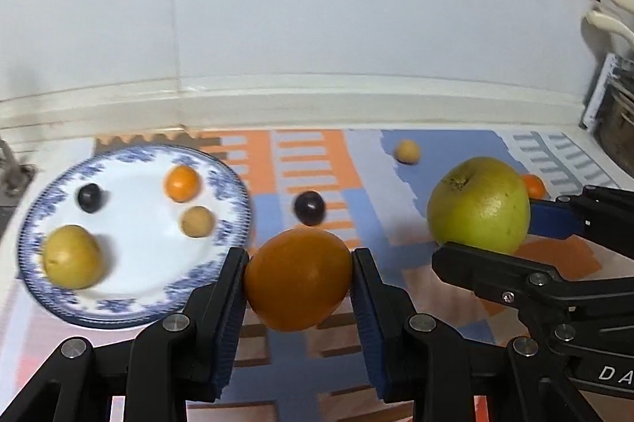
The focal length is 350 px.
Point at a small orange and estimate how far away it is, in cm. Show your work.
Location: (183, 183)
Edges: (170, 171), (195, 196)
Size in the image = √((195 − 170)² + (196 − 171)²) = 35 px
Physical size ≈ 3.2 cm
Depth = focal length × physical size ÷ size in the image = 350 × 3.2 ÷ 35 = 32.0 cm
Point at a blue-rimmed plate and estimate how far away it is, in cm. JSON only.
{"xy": [154, 266], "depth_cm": 25.3}
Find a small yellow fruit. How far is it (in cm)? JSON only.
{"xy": [196, 222], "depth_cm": 27.1}
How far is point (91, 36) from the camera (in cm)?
34.1
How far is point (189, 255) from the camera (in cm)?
26.3
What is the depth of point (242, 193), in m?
0.311
